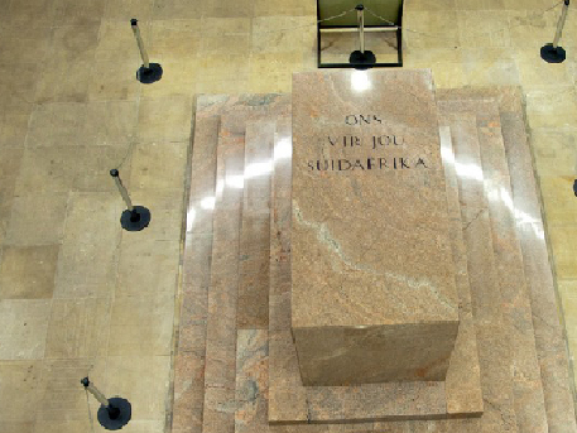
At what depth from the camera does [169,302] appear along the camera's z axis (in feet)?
25.4

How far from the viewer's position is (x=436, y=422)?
627 centimetres

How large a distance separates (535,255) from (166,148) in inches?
169

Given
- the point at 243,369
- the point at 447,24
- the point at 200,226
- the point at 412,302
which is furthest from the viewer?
the point at 447,24

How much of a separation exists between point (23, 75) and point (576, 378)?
731 cm

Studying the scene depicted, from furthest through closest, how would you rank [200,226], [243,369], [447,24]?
[447,24] > [200,226] > [243,369]

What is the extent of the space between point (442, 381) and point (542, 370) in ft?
4.36

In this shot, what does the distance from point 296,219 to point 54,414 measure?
129 inches

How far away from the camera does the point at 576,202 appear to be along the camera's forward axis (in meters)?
7.96

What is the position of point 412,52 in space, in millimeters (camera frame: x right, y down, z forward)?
(1529, -2025, 9244)

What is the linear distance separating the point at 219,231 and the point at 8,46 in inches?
164

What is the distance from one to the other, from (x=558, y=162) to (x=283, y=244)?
137 inches

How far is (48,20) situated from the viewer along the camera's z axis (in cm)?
1006

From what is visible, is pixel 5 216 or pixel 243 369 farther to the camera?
pixel 5 216

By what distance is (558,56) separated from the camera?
9.04 meters

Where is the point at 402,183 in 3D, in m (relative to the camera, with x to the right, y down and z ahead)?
(0.90, -0.26, 5.88)

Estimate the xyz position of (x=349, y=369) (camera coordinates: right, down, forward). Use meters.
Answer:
(0.49, 1.23, 5.98)

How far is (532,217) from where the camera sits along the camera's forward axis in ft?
25.5

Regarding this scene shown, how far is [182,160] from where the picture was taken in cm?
866

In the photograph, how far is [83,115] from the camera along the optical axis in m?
9.16

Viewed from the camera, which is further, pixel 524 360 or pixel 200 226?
pixel 200 226

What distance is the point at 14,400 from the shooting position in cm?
739
